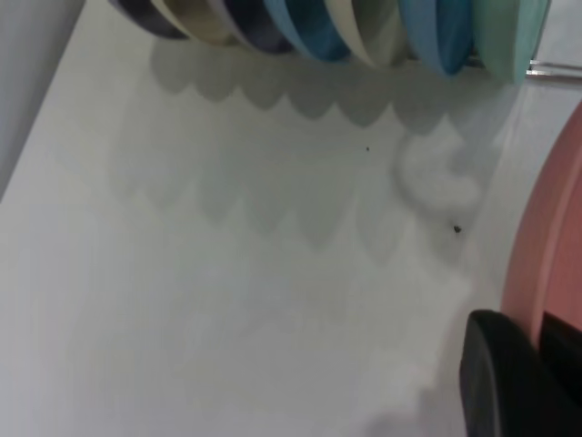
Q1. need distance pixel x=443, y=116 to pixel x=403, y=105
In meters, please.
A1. 0.028 m

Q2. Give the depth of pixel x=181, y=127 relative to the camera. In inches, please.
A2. Approximately 15.9 in.

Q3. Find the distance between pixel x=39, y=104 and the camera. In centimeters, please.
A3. Close to 43.7 cm.

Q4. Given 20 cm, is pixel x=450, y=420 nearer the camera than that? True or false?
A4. False.

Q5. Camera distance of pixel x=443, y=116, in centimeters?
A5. Estimated at 36.5 cm.

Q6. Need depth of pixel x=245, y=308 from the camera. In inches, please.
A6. Roughly 13.8 in from the viewpoint.

